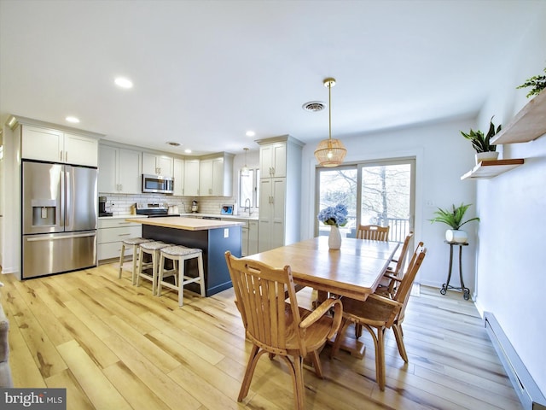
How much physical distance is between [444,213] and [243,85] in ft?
10.1

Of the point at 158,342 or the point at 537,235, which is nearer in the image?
the point at 537,235

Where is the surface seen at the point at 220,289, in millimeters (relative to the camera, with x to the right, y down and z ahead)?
(-726, 1175, 3238)

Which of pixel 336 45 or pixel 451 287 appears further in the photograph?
pixel 451 287

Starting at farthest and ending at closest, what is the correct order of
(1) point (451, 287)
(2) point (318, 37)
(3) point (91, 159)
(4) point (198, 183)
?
(4) point (198, 183), (3) point (91, 159), (1) point (451, 287), (2) point (318, 37)

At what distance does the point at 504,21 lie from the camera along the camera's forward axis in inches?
62.8

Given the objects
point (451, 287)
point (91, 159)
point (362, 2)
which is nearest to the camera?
point (362, 2)

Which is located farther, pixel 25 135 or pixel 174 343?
pixel 25 135

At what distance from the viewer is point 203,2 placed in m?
1.45

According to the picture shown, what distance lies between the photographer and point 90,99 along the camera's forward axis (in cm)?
280

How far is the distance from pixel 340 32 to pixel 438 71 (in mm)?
1141

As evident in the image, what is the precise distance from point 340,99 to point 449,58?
1.03 meters

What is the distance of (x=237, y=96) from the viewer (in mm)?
2721

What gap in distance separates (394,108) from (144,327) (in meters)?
3.78

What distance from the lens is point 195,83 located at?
243cm

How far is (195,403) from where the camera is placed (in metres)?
1.44

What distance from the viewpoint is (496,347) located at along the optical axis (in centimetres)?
194

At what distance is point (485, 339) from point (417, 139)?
8.95 feet

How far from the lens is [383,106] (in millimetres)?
2930

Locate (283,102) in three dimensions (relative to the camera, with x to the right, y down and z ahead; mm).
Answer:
(130, -1247, 2861)

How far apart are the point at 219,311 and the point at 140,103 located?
270 centimetres

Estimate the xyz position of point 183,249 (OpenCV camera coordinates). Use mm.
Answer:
(-1124, 564, 2949)

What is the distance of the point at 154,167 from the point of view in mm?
5500
